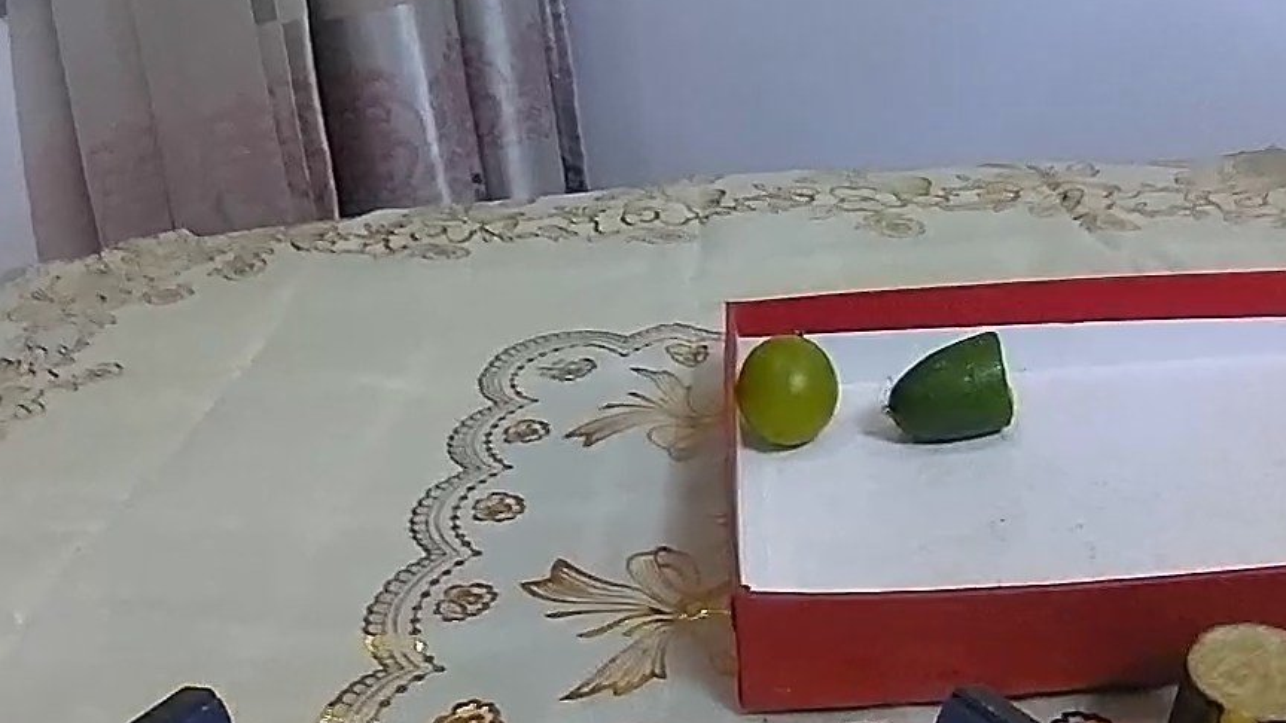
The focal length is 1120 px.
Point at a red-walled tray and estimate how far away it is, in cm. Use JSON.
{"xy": [1194, 466], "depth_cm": 32.0}
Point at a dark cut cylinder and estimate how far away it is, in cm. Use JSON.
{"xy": [1252, 693], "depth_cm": 19.2}
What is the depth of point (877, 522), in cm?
31.9
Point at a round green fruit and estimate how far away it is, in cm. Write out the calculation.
Pixel: (789, 378)
Endpoints: (786, 335), (786, 447)
Size in pixels = 447 - 335 = 112 px
Actual size ≈ 3.6 cm
Distance from the camera = focal length * actual size / size in pixels = 1120 * 3.6 / 112 = 36.0 cm
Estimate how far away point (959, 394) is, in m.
0.340
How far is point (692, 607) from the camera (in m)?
0.298
